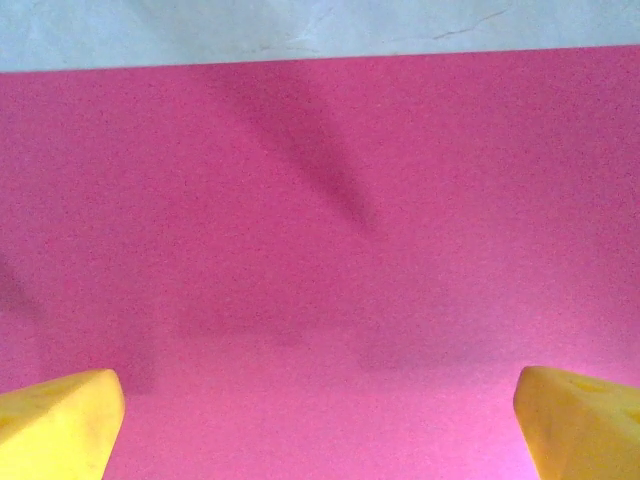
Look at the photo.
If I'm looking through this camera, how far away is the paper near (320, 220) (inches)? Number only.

3.7

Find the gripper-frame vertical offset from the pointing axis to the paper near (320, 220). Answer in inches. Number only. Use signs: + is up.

1.4

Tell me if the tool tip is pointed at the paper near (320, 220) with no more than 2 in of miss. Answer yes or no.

yes

